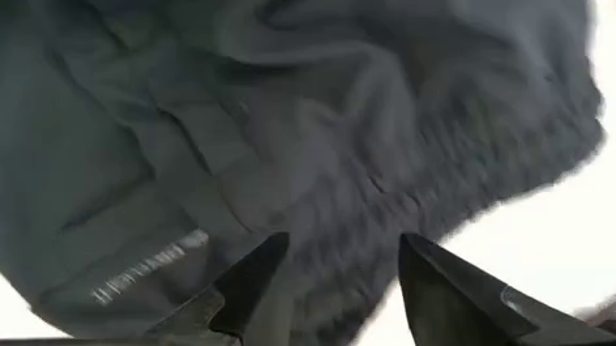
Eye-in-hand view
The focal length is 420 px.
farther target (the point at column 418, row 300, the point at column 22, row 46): the point at column 22, row 46
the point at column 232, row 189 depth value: 17.9 cm
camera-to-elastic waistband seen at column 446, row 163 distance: 21.3 cm
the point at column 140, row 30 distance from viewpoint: 16.6 cm
